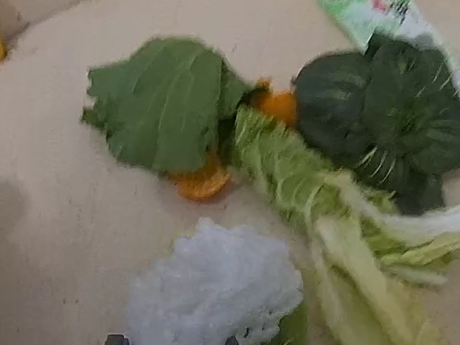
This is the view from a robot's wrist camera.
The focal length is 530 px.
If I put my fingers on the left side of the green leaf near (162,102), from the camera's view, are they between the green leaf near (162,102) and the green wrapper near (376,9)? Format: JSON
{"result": "no"}
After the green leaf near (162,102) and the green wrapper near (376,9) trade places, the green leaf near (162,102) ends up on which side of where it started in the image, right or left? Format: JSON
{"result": "right"}
